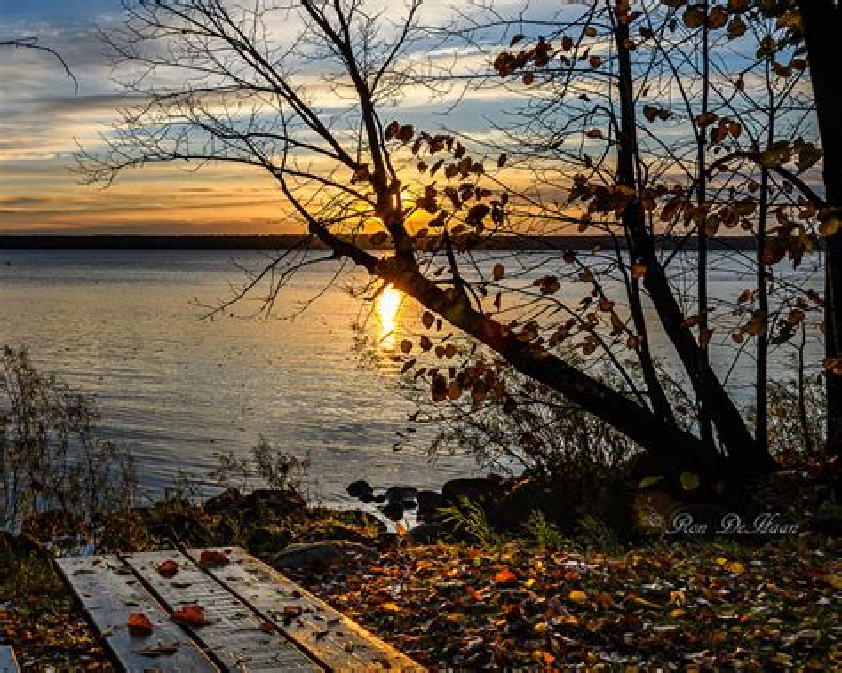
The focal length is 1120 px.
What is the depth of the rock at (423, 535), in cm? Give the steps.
Opposite edges: (408, 534), (442, 534)
Real span ~ 35.6 cm
Apparent span = 442 - 408 = 34 px
Distance from the camera = focal length * real span / apparent span = 1120 * 35.6 / 34 = 1172.7 cm
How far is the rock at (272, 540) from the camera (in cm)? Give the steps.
Opposite edges: (247, 540), (291, 540)
Real span ~ 38.9 cm
Apparent span = 291 - 247 = 44 px
Distance from the camera = focal length * real span / apparent span = 1120 * 38.9 / 44 = 990.2 cm
